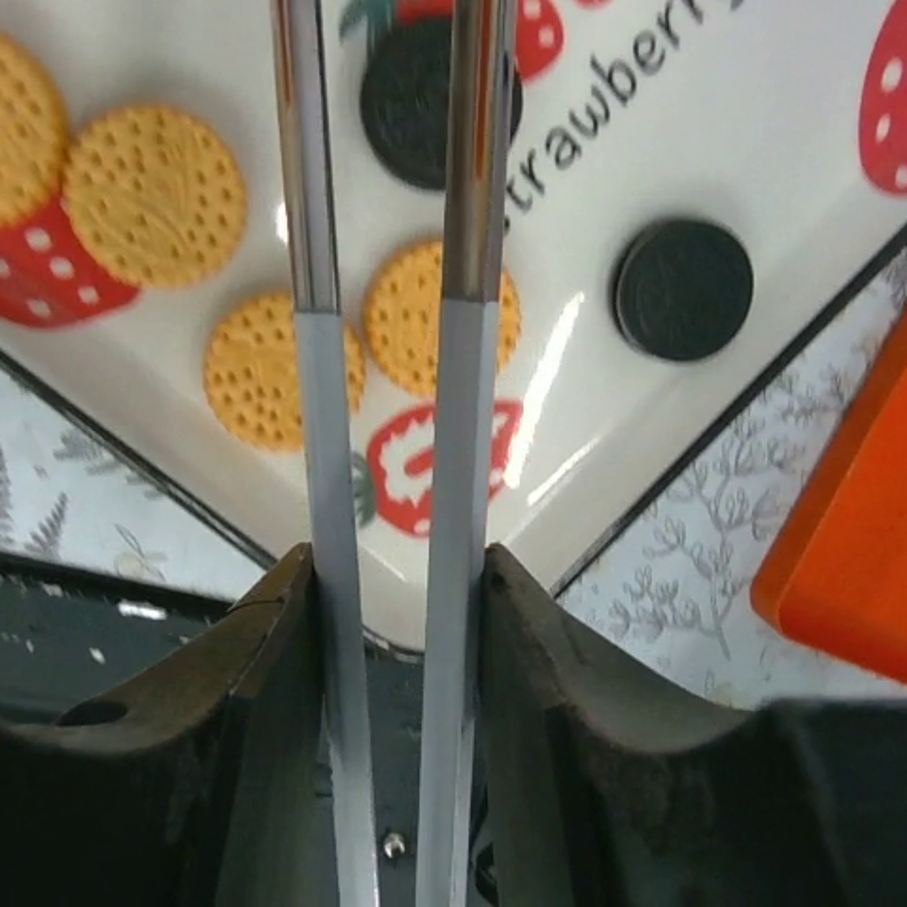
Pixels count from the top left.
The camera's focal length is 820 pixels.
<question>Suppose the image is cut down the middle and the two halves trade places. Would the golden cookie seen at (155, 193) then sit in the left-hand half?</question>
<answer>no</answer>
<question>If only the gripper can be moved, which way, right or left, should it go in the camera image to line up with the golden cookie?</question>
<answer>left</answer>
